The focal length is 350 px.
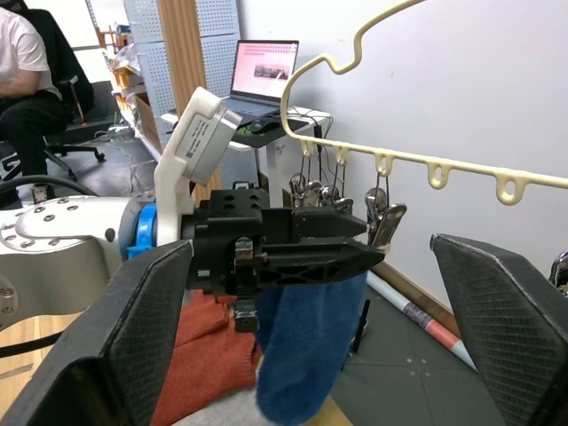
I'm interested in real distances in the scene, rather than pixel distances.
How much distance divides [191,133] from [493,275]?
0.452 feet

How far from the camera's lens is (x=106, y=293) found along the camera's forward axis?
7.1 cm

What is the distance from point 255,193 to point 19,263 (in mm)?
126

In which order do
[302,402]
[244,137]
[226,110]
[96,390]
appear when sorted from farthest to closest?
[244,137] → [302,402] → [226,110] → [96,390]

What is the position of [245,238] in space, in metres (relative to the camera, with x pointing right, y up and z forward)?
(-0.019, -0.013, 0.172)

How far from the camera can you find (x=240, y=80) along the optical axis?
4.772 ft

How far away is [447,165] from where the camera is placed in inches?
6.61

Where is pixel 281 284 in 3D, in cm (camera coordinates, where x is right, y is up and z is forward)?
(-0.1, -3.8, 18.2)

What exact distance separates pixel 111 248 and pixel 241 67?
1410 millimetres

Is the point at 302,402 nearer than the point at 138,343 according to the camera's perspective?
No

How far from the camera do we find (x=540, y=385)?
0.207 ft

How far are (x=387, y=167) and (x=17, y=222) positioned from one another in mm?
204

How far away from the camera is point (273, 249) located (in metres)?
0.181

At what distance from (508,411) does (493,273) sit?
0.028 m

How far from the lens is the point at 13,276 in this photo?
6.76 inches

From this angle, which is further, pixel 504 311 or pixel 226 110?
pixel 226 110

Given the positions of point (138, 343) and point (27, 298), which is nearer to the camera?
point (138, 343)

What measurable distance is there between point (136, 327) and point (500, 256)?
0.264ft

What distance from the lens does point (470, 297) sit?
0.284 ft

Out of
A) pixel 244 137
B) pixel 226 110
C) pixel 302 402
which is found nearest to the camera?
pixel 226 110

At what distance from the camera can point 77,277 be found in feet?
0.581

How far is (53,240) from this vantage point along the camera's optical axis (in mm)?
173

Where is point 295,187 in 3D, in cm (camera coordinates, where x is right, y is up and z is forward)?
(0.9, 1.7, 24.6)
